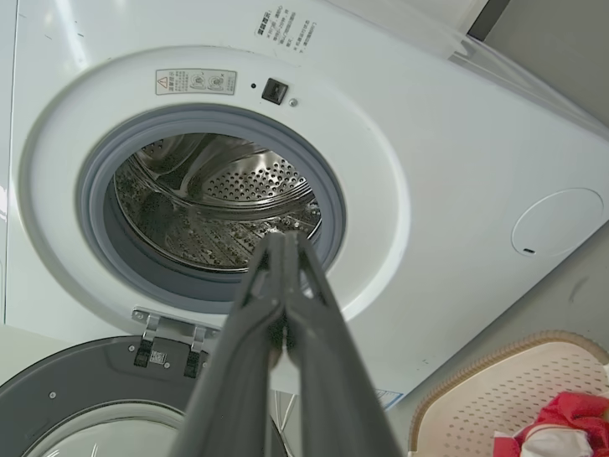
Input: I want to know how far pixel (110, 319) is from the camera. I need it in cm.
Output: 62.5 centimeters
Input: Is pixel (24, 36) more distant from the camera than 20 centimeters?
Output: yep
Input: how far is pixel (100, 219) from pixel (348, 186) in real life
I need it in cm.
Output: 32.0 centimeters
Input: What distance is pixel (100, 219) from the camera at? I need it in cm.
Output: 52.0 centimeters
